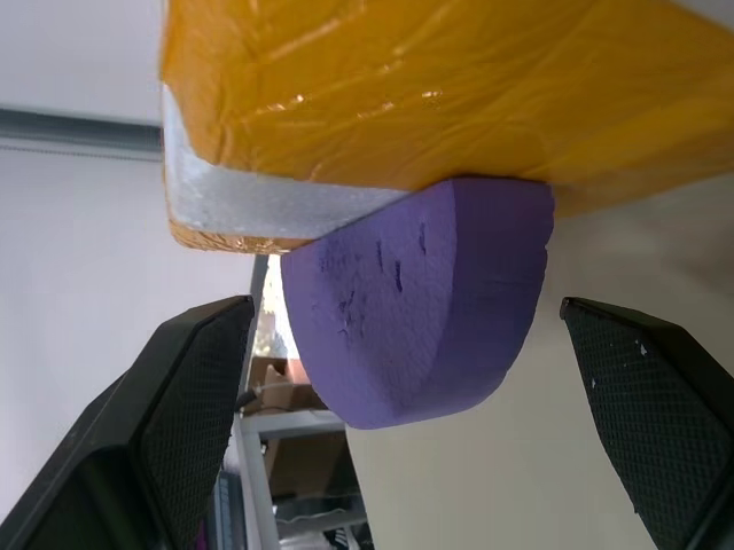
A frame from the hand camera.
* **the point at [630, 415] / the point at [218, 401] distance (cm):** 7.2
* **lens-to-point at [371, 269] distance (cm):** 10.0
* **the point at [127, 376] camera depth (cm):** 6.6
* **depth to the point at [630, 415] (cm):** 7.7
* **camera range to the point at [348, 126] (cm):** 6.0
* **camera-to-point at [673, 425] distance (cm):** 6.7
